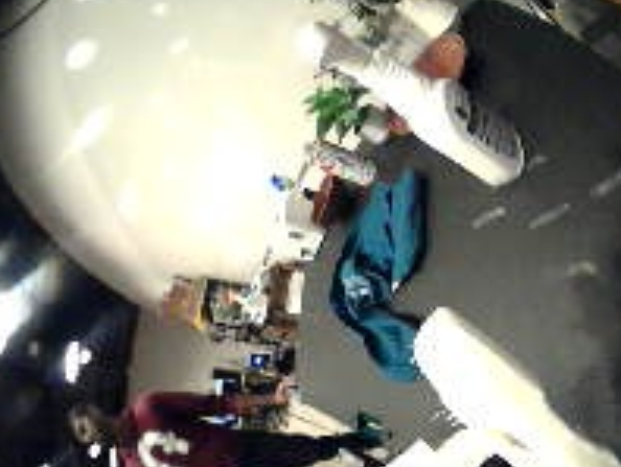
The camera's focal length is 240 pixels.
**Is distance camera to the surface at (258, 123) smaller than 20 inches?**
no

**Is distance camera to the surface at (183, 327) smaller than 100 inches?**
no

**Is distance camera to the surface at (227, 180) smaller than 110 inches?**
yes

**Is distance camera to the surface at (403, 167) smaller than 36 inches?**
yes

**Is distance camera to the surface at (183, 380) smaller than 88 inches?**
no

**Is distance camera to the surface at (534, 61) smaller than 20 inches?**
yes

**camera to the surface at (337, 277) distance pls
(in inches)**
21.4 inches

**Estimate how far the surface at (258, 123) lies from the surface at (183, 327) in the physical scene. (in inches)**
222.3 inches

